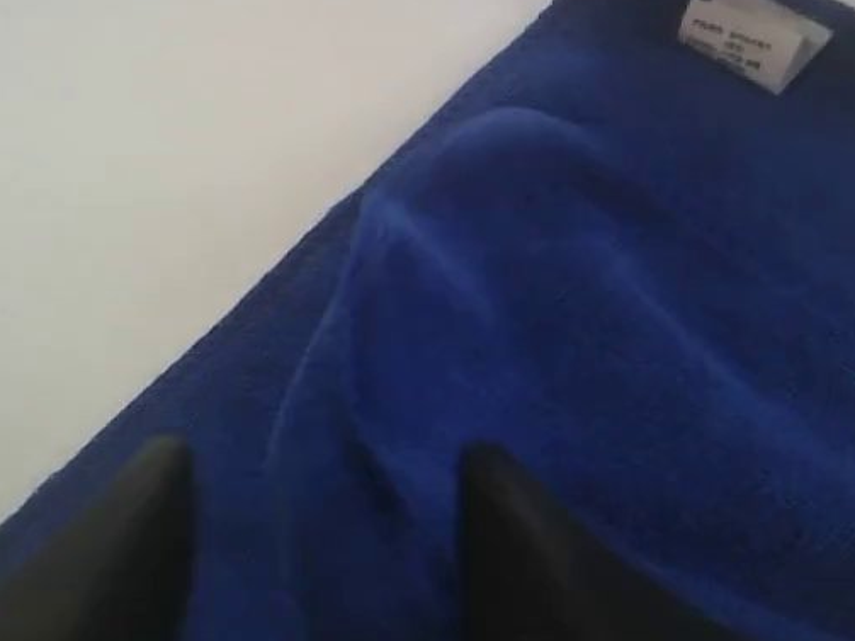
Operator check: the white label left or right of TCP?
right
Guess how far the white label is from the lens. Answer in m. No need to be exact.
0.19
